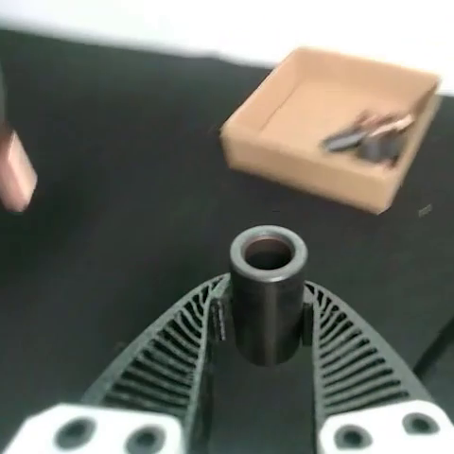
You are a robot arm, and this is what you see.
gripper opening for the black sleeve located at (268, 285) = 0.019 metres
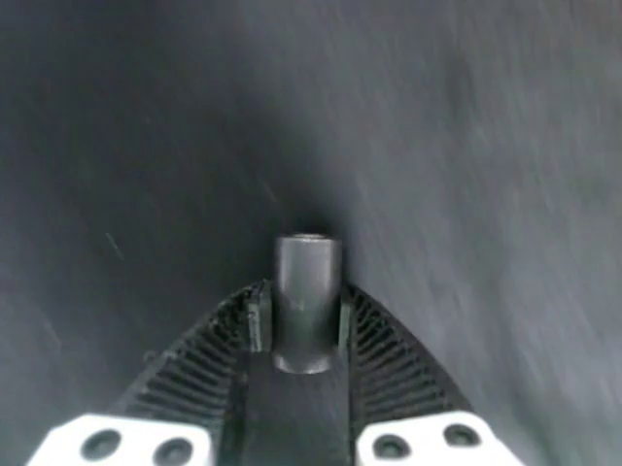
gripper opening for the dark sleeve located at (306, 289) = 0.018 metres
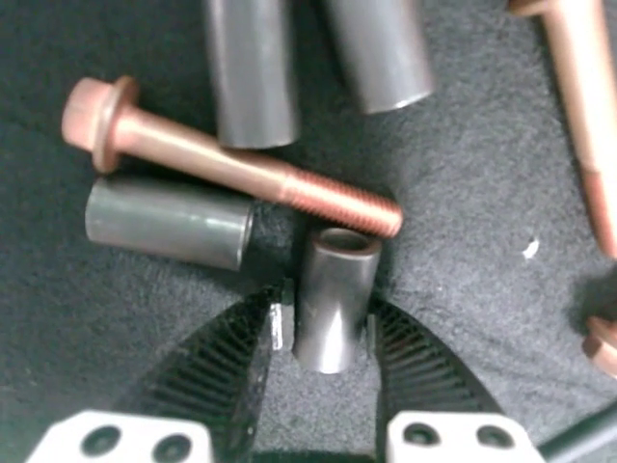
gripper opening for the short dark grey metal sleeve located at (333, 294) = 0.020 metres
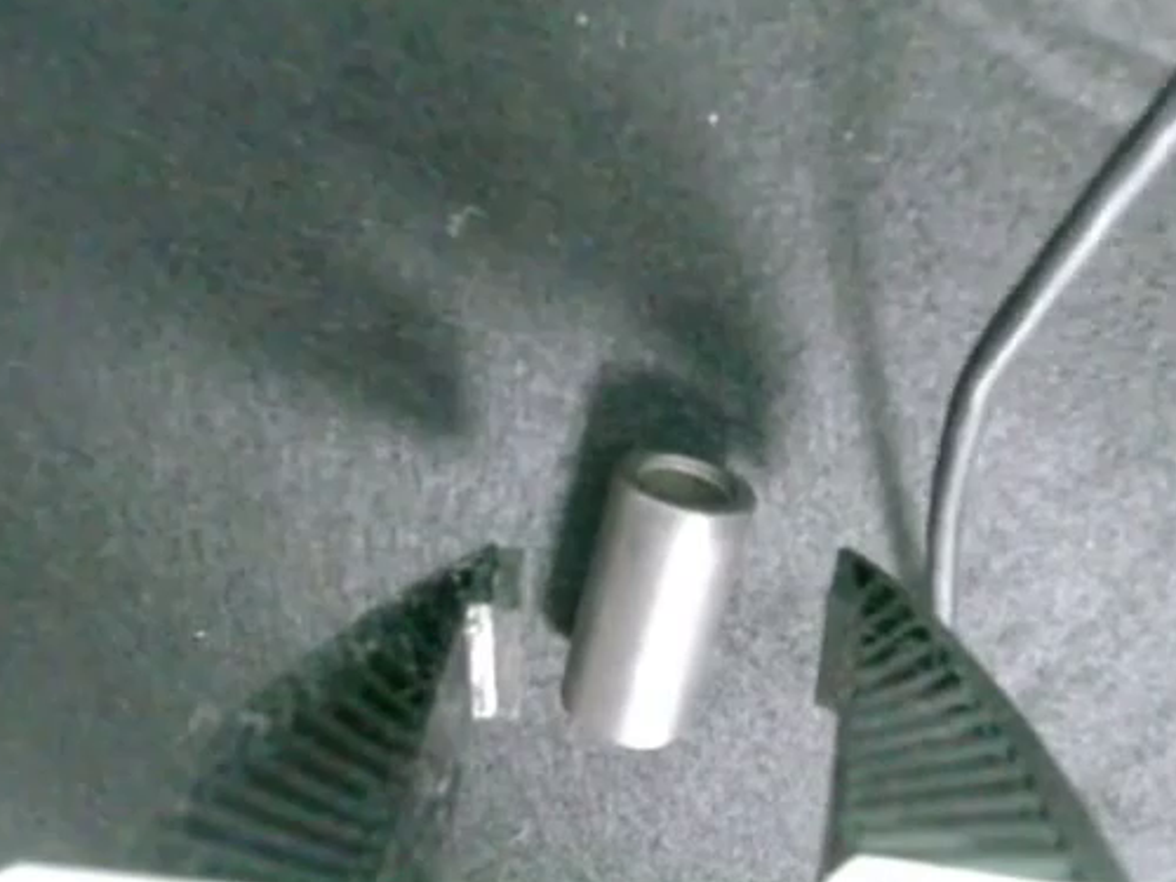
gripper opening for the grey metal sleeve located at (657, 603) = 0.022 metres
